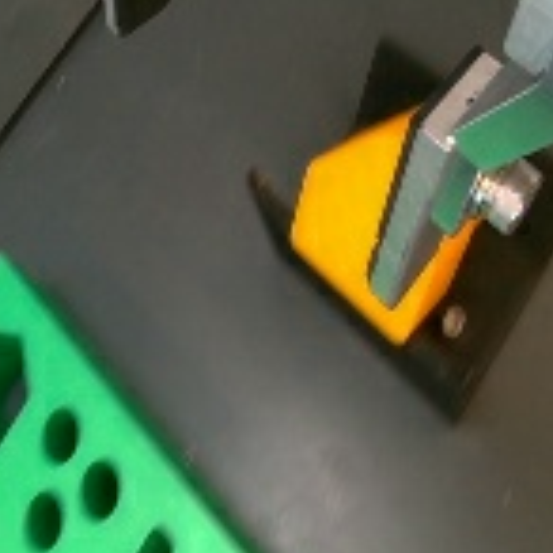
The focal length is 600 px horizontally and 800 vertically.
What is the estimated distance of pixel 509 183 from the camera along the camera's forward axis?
0.106 m

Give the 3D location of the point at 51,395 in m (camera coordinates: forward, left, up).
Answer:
(0.303, 0.118, -0.047)

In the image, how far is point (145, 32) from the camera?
1.369 feet

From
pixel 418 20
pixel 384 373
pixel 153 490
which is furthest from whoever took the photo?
pixel 418 20

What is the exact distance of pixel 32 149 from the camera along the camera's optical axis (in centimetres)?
41.1

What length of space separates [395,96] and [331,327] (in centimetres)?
10.4

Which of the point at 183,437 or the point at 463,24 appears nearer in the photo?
the point at 183,437

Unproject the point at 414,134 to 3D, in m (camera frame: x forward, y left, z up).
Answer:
(0.109, -0.025, 0.019)

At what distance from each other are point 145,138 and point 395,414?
0.685 feet

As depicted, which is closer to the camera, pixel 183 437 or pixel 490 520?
pixel 490 520

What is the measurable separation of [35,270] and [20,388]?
0.060 meters

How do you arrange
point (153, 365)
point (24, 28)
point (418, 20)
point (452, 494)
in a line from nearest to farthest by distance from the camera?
point (452, 494) → point (153, 365) → point (418, 20) → point (24, 28)

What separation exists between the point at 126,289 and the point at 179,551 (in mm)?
139

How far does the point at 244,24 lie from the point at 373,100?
0.109 meters

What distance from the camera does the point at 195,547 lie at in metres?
0.270

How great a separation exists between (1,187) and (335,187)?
0.271 m

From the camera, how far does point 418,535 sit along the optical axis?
11.82 inches

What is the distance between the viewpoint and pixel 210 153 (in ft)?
1.247

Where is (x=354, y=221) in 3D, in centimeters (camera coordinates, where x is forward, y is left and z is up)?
(25.3, -3.2, 1.7)

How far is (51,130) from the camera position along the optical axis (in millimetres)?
412

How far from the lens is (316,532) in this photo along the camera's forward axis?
310 millimetres

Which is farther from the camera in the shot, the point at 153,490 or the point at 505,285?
the point at 505,285

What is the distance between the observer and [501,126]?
0.100 metres
